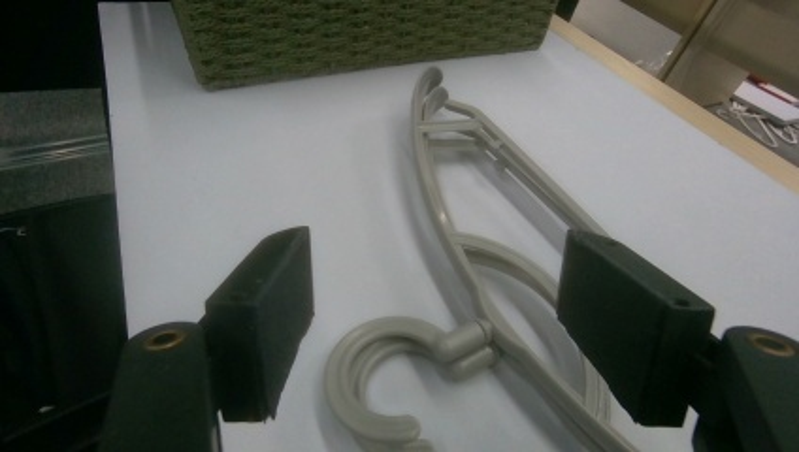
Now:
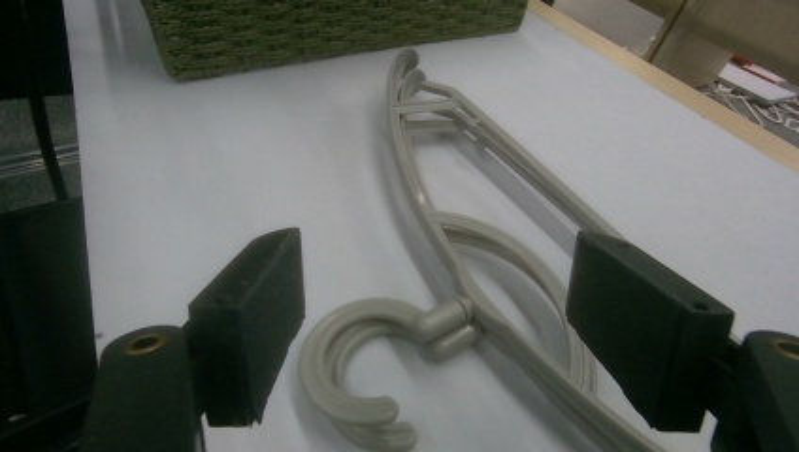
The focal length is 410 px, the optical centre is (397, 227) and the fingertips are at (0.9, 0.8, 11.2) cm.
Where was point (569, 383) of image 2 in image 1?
[580, 406]
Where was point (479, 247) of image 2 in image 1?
[499, 270]
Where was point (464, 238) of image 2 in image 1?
[484, 260]
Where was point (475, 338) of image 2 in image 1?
[493, 359]
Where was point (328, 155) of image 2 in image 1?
[352, 169]
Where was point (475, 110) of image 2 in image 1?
[497, 131]
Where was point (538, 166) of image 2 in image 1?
[557, 190]
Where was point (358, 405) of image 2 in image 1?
[381, 423]
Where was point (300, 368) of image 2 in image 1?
[325, 382]
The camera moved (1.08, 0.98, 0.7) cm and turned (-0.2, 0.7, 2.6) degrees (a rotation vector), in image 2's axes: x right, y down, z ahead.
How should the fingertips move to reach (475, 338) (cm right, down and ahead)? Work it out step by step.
In image 1: (493, 359)
Lens distortion: small
Without the rotation = (493, 359) rotated by (0.2, -0.7, -2.6) degrees = (493, 353)
Parallax in x = 493 − 475 = 18 px
Pixels from centre = 493 − 397 = 96 px
Depth = (focal length × move right − pixels from centre × move ahead) ÷ parallax = (410 × 1.08 − 96 × 0.7) ÷ 18 = (442.8 − 67.2) ÷ 18 = 375.6 ÷ 18 = 20.9 cm
Right of the camera = (x − centre x) × depth ÷ focal length = (475 − 397) × 20.9 ÷ 410 = 4.0 cm
Down from the camera = (y − centre y) × depth ÷ focal length = (338 − 227) × 20.9 ÷ 410 = 5.7 cm
From the fingertips = (right, down, depth) − fingertips = (4.0, 5.7, 20.9) − (0.9, 0.8, 11.2) = (3.1, 4.9, 9.7) cm
Between the fingers? no
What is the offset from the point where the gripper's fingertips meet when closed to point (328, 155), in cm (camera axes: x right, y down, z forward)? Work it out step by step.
In image 1: (352, 169)
Lens distortion: small
Without the rotation = (352, 169) rotated by (0.2, -0.7, -2.6) degrees = (344, 170)
Parallax in x = 344 − 328 = 16 px
Pixels from centre = 344 − 397 = -53 px
Depth = (focal length × move right − pixels from centre × move ahead) ÷ parallax = (410 × 1.08 − (-53) × 0.7) ÷ 16 = (442.8 − (-37.1)) ÷ 16 = 479.9 ÷ 16 = 30.0 cm
Right of the camera = (x − centre x) × depth ÷ focal length = (328 − 397) × 30.0 ÷ 410 = -5.0 cm
Down from the camera = (y − centre y) × depth ÷ focal length = (155 − 227) × 30.0 ÷ 410 = -5.3 cm
From the fingertips = (right, down, depth) − fingertips = (-5.0, -5.3, 30.0) − (0.9, 0.8, 11.2) = (-5.9, -6.1, 18.8) cm
Between the fingers? no
